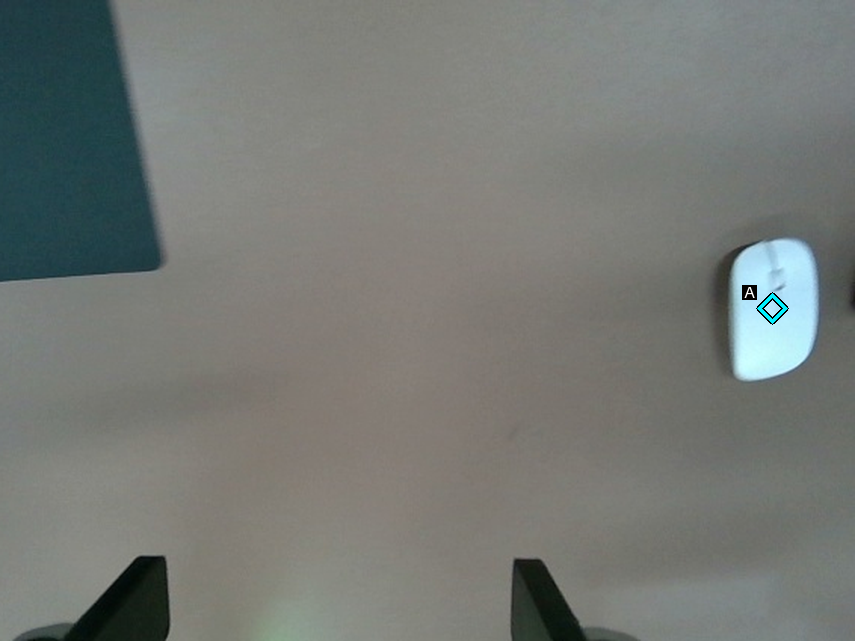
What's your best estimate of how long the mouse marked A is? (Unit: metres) 0.108 m
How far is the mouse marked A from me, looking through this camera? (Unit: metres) 0.430 m
